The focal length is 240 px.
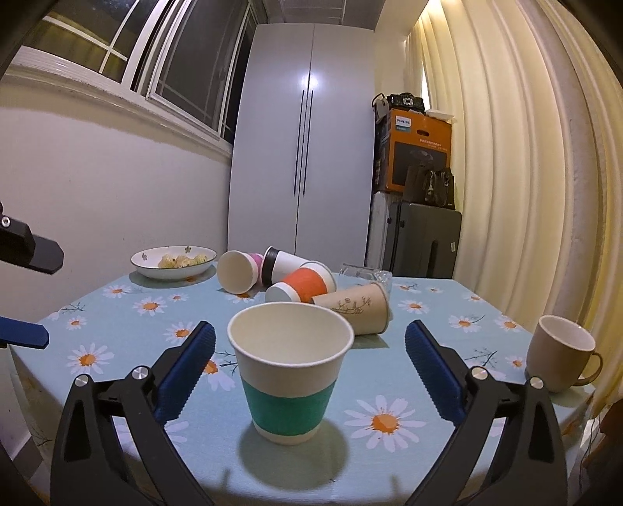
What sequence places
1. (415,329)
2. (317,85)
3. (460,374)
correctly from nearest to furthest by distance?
(460,374)
(415,329)
(317,85)

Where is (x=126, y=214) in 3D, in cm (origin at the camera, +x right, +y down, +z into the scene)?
(-64.9, -15.7, 66.2)

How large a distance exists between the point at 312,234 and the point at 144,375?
1625 mm

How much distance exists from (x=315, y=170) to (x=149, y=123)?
112.5cm

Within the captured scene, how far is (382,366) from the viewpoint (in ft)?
0.767

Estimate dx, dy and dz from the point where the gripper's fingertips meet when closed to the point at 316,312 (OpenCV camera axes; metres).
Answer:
(0.004, 0.002, 0.036)

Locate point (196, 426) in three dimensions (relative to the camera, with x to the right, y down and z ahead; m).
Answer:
(-0.086, 0.129, 0.135)

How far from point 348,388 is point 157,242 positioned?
3.267ft

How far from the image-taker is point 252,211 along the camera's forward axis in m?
1.640

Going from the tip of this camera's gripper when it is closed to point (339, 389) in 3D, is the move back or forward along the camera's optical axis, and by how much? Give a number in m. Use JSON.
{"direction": "forward", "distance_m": 0.071}

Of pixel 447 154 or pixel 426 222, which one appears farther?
pixel 447 154

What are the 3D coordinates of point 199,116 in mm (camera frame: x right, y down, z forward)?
(-634, -829, 1107)

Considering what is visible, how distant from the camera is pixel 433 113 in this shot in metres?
1.162

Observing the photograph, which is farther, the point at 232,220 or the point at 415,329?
the point at 232,220

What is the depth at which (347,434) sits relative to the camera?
0.480ft

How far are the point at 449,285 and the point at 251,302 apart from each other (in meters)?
0.480

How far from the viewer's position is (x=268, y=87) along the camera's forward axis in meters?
1.432

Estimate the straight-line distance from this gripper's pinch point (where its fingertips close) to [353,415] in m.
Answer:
0.109

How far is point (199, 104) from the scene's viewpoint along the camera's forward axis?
3.487ft

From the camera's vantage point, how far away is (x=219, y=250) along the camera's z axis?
1626 mm

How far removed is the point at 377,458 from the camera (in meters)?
0.121

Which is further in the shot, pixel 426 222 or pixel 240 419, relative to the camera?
pixel 426 222

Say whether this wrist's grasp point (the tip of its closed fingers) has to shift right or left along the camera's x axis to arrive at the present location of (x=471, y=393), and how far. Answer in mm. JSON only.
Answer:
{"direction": "right", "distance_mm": 53}

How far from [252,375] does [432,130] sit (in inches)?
63.59

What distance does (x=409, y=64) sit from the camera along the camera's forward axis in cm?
141.5

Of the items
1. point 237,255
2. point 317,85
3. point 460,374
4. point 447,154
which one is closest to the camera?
point 460,374

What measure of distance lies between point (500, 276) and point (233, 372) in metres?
1.136
